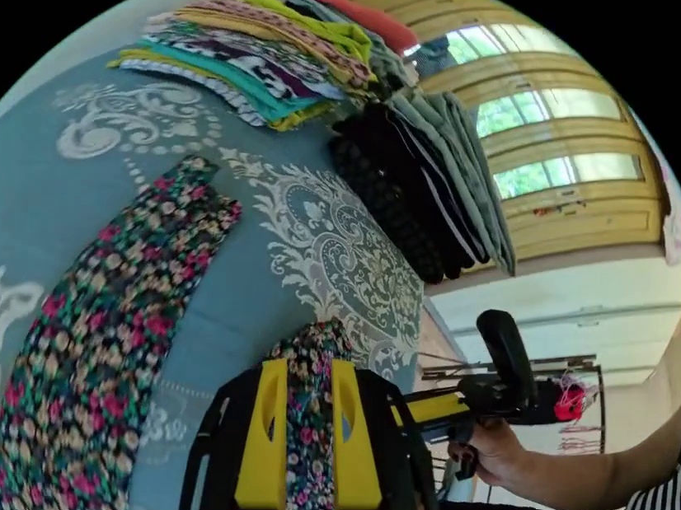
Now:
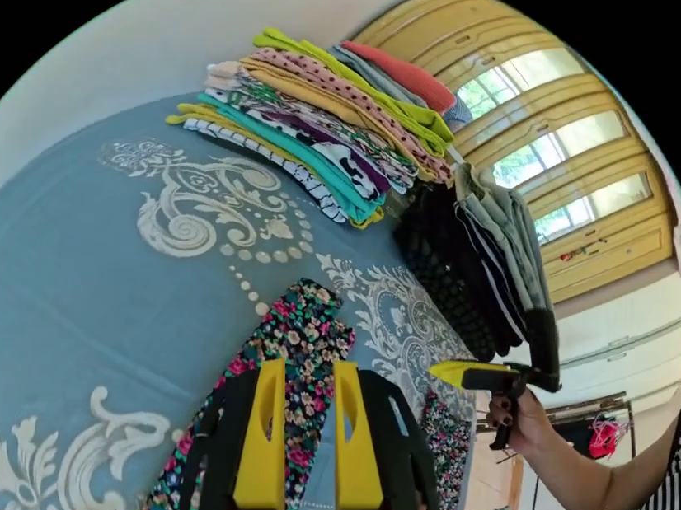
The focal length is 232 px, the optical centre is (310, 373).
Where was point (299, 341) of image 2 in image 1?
[173, 210]
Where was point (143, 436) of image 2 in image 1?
[22, 305]
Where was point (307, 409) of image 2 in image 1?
[176, 277]
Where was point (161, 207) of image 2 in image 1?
[79, 127]
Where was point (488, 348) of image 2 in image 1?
[435, 267]
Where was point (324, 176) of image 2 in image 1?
[240, 86]
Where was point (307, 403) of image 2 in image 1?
[176, 271]
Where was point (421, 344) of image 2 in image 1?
[344, 244]
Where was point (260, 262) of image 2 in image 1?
[156, 154]
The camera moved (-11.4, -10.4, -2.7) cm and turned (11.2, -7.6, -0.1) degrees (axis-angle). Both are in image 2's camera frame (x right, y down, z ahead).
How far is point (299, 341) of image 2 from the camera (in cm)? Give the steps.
Same point in image 1: (173, 210)
Lens distortion: too large to triangulate
Estimated depth ~ 27.9 cm
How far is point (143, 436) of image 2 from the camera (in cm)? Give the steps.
Same point in image 1: (22, 305)
Lens distortion: too large to triangulate
Estimated depth ~ 18.5 cm
